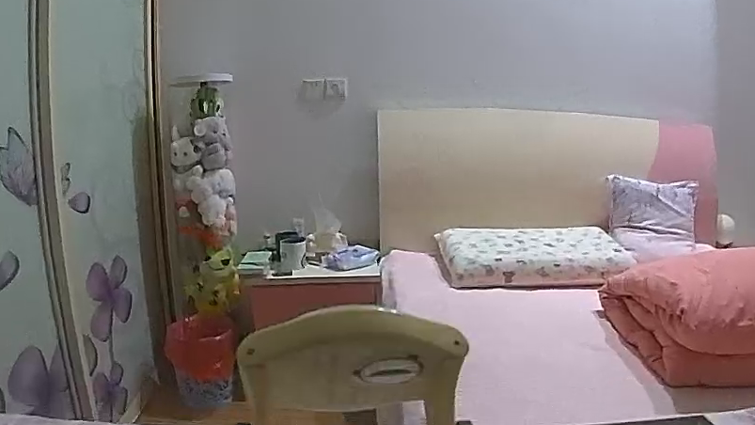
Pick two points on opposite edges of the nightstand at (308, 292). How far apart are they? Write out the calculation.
Real size ~ 47.4 cm
Edge pixels: (248, 303), (381, 281)
Size in the image = sqrt((381 - 248)**2 + (303 - 281)**2) = 135 px
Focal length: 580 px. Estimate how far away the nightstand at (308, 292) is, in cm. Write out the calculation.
Distance from the camera = focal length * real size / size in the image = 580 * 47.4 / 135 = 203.6 cm
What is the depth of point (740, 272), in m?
1.157
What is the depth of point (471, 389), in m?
1.198
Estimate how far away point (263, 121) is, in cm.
216.5
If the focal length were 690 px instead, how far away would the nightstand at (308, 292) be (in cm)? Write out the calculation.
Distance from the camera = focal length * real size / size in the image = 690 * 47.4 / 135 = 242.3 cm
